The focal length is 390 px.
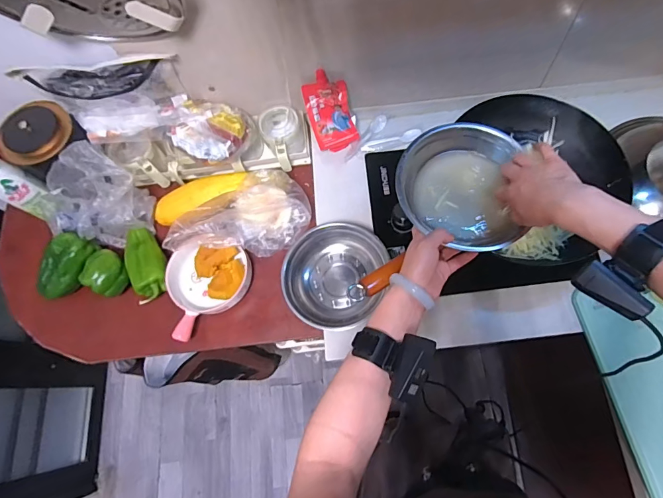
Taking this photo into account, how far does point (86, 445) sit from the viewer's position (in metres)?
1.35

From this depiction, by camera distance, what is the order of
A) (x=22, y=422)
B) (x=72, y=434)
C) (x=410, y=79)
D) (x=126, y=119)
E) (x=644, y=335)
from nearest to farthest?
(x=644, y=335)
(x=126, y=119)
(x=410, y=79)
(x=22, y=422)
(x=72, y=434)

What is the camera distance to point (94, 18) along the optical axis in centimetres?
58.0

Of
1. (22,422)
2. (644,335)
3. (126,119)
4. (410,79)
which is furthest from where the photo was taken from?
(22,422)

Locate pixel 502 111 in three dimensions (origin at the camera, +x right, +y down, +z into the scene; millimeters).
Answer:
(323, -260, 708)

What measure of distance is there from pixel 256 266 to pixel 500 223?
0.46m

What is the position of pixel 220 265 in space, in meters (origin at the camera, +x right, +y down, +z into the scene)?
(-0.203, 0.031, 0.766)

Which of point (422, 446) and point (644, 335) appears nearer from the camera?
point (644, 335)

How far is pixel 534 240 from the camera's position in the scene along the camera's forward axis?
63.7 centimetres

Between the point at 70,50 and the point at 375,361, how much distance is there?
70.0 cm

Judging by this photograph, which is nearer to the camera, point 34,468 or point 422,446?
point 422,446

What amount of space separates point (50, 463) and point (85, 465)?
5.19 inches

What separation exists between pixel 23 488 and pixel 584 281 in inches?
61.45

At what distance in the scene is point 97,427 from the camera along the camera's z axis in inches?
54.31

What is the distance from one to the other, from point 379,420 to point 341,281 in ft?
1.20

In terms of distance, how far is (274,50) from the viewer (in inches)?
27.20

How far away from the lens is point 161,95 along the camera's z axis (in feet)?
2.40

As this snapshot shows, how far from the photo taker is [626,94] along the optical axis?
32.61 inches

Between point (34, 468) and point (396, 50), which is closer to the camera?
point (396, 50)

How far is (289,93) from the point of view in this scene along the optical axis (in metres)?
0.79

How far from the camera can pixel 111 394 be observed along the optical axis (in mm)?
1417

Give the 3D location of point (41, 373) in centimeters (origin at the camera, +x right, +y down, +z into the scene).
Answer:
(-85.8, 37.2, 127.9)

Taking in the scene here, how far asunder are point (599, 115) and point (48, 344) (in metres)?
1.25
